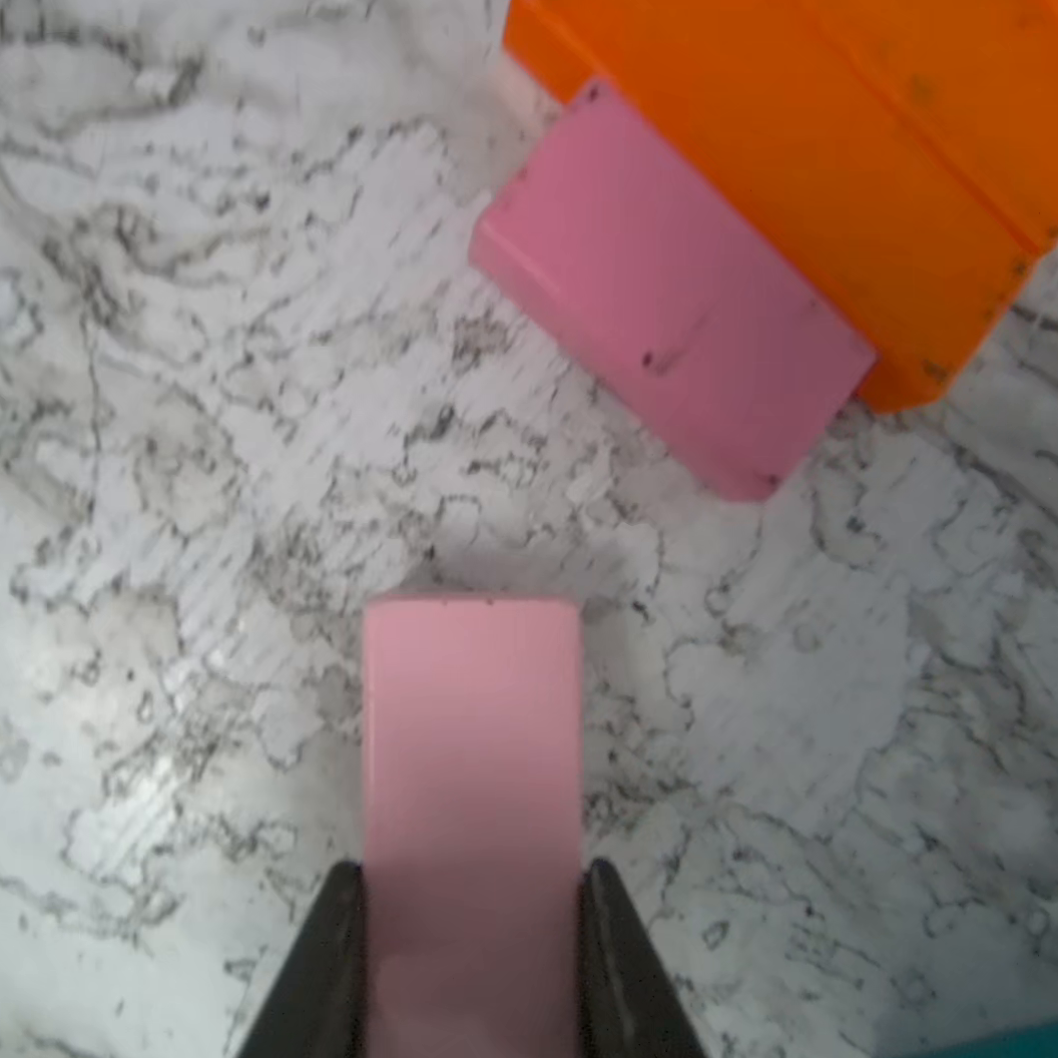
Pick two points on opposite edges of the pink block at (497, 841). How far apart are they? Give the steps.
Real size ~ 2.8 cm
Edges: (365, 841), (580, 841)
Size in the image = 580 - 365 = 215 px
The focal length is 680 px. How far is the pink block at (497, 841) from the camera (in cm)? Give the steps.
Depth = focal length * real size / size in the image = 680 * 2.8 / 215 = 8.9 cm
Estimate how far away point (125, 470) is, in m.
0.11
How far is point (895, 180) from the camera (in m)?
0.11
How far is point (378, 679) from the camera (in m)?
0.09
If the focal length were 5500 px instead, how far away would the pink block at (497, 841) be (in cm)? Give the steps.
Depth = focal length * real size / size in the image = 5500 * 2.8 / 215 = 71.6 cm
